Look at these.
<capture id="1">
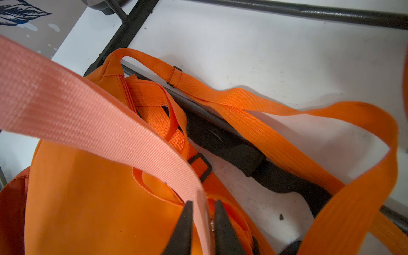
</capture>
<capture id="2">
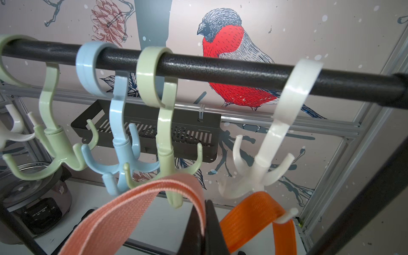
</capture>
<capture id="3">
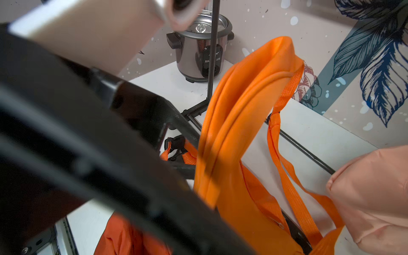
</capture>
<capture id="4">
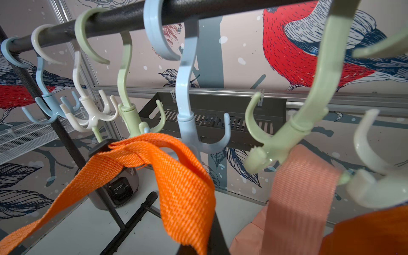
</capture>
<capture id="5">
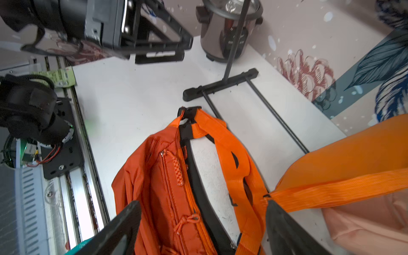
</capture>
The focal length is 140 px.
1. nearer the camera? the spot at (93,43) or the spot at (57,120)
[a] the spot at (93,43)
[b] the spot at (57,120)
a
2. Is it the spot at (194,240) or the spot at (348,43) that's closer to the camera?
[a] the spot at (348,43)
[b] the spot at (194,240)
b
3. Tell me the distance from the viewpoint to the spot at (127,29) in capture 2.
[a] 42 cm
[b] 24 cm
a
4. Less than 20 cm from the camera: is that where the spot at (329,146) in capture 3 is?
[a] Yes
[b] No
b
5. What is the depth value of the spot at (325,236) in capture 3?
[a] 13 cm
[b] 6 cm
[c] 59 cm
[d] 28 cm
d
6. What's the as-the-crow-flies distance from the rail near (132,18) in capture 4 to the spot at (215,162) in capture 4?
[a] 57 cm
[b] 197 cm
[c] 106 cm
a
